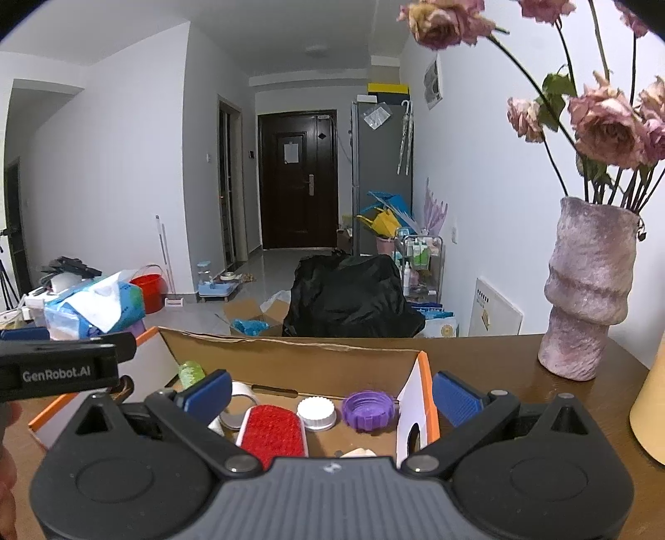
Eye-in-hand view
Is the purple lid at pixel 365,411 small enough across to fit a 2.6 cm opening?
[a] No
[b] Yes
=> [a]
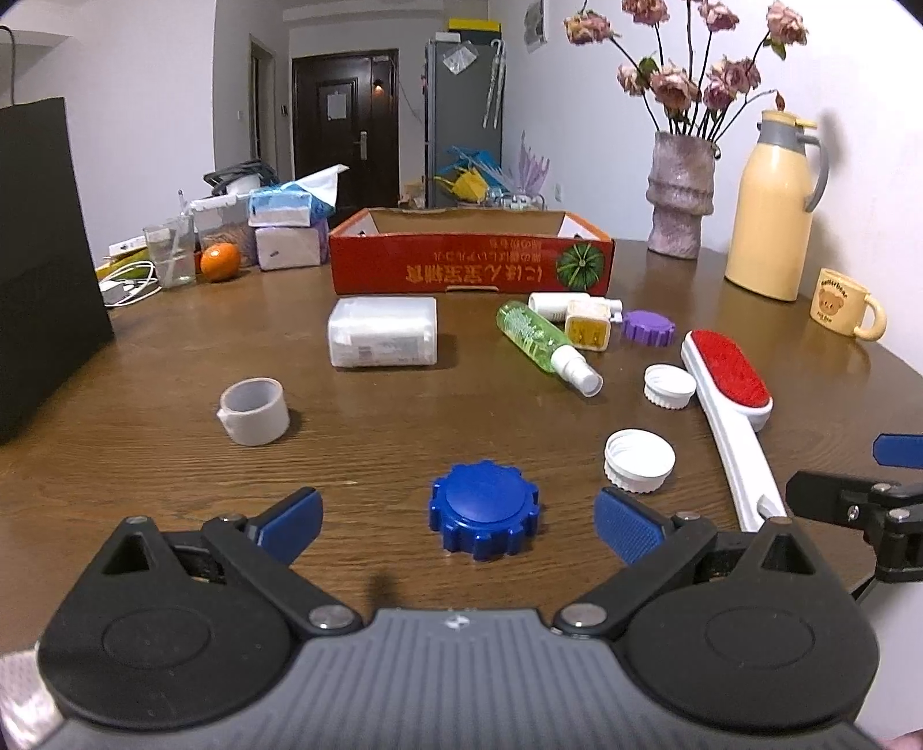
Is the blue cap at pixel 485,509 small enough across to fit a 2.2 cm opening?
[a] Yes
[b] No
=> [b]
